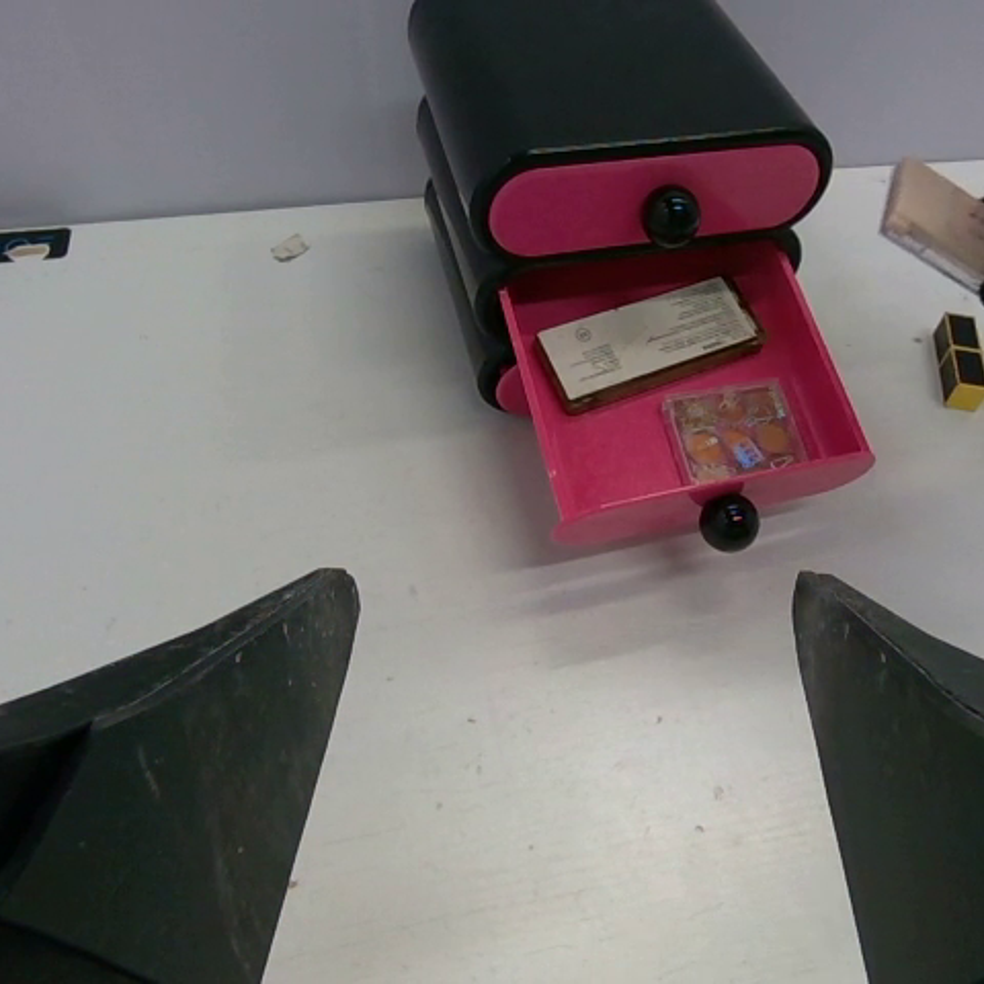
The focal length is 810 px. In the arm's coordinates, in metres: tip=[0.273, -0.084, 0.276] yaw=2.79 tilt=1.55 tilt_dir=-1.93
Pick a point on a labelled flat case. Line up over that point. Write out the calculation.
Labelled flat case: at (646, 339)
Going straight down, the gripper lands at: (528, 902)
Error right in the picture ≈ 0.047 m
Error up in the picture ≈ 0.273 m
Picture right, in the arm's axes = (cos(yaw), sin(yaw)) = (cos(2.79), sin(2.79)) = (-0.939, 0.344)
Picture up, in the arm's axes = (-sin(yaw), cos(yaw)) = (-0.344, -0.939)
Move = error right * picture right + error up * picture up = 0.047 * (-0.939, 0.344) + 0.273 * (-0.344, -0.939) = (-0.138, -0.240) m
Target = tip + move = (0.273, -0.084) + (-0.138, -0.240) = (0.135, -0.324) m
Distance to move = sqrt((-0.138)^2 + (-0.240)^2) = 0.277 m
Already lined up (within 0.02 m)? 0.277 >= 0.02, so no
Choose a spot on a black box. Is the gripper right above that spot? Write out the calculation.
Black box: at (577, 70)
Going straight down, the gripper lands at: (528, 902)
Error right in the picture ≈ -0.002 m
Error up in the picture ≈ 0.355 m
Picture right, in the arm's axes = (cos(yaw), sin(yaw)) = (cos(2.79), sin(2.79)) = (-0.939, 0.344)
Picture up, in the arm's axes = (-sin(yaw), cos(yaw)) = (-0.344, -0.939)
Move = error right * picture right + error up * picture up = -0.002 * (-0.939, 0.344) + 0.355 * (-0.344, -0.939) = (-0.120, -0.334) m
Target = tip + move = (0.273, -0.084) + (-0.120, -0.334) = (0.153, -0.418) m
Distance to move = sqrt((-0.120)^2 + (-0.334)^2) = 0.355 m
Lined up (within 0.02 m)? 0.355 >= 0.02, so no
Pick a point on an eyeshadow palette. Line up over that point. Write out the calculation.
Eyeshadow palette: at (736, 431)
Going straight down, the gripper lands at: (528, 902)
Error right in the picture ≈ 0.099 m
Error up in the picture ≈ 0.225 m
Picture right, in the arm's axes = (cos(yaw), sin(yaw)) = (cos(2.79), sin(2.79)) = (-0.939, 0.344)
Picture up, in the arm's axes = (-sin(yaw), cos(yaw)) = (-0.344, -0.939)
Move = error right * picture right + error up * picture up = 0.099 * (-0.939, 0.344) + 0.225 * (-0.344, -0.939) = (-0.170, -0.177) m
Target = tip + move = (0.273, -0.084) + (-0.170, -0.177) = (0.103, -0.261) m
Distance to move = sqrt((-0.170)^2 + (-0.177)^2) = 0.245 m
Already lined up (within 0.02 m)? 0.245 >= 0.02, so no
